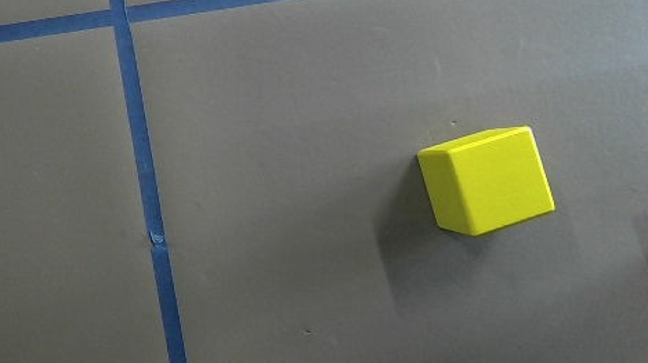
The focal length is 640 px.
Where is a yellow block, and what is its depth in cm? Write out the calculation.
Location: (487, 181)
Edges: (428, 199), (542, 164)
Apparent span = √((542 - 428)² + (199 - 164)²) = 119 px
True span ≈ 6.7 cm
Depth = focal length × true span / apparent span = 640 × 6.7 / 119 = 36.0 cm
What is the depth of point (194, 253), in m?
0.38
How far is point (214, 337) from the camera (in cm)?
37.4
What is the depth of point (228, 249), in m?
0.38
